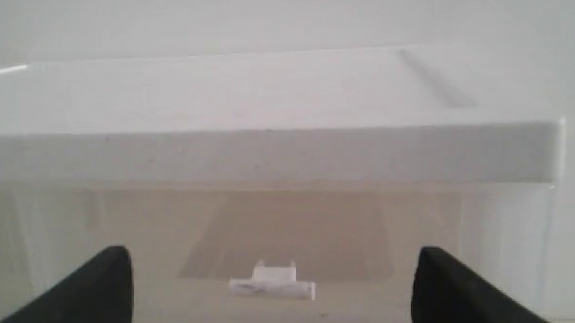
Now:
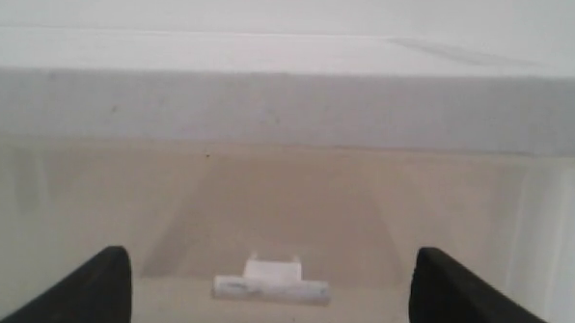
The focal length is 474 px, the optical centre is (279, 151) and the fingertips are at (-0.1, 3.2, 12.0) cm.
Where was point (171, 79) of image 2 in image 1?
[190, 136]
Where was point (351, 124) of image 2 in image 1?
[326, 164]
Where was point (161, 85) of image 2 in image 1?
[183, 140]
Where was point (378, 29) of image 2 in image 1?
[388, 41]
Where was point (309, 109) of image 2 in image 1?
[292, 155]
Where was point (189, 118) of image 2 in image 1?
[204, 163]
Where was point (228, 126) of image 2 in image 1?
[233, 169]
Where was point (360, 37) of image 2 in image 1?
[370, 51]
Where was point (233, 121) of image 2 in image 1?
[237, 165]
